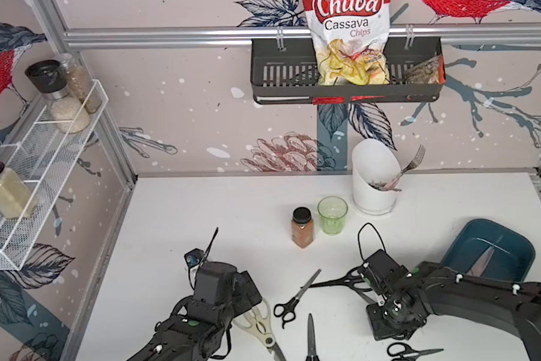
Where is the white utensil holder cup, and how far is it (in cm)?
(375, 167), 107.8 cm
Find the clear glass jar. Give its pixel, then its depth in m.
(79, 79), 0.863 m
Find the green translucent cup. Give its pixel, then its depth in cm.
(332, 210), 109.0 cm
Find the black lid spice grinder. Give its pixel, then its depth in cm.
(49, 78), 78.7 cm
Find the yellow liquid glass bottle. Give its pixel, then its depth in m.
(4, 188), 0.673 m
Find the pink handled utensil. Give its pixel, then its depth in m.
(419, 157), 1.051 m
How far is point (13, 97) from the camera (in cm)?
83.3
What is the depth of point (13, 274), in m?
0.83
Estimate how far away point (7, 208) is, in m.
0.70
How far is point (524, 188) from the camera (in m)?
1.21
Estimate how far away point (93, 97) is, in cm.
89.3
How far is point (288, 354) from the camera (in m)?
0.90
